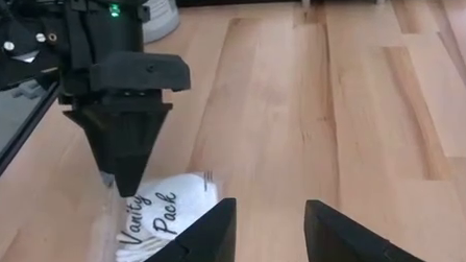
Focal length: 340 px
side shift to align with the white cylinder: left: 12.6 cm
forward reach from the fingertips to the white cylinder: 40.7 cm
